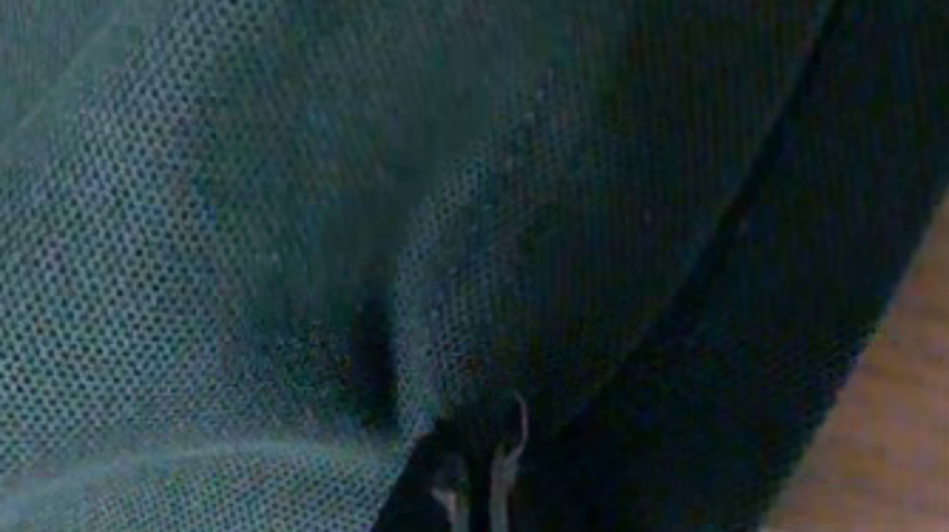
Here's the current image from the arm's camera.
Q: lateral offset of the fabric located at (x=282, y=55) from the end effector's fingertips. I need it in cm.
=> left by 1.9 cm
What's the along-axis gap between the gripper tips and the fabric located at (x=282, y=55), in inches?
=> 0.5 in
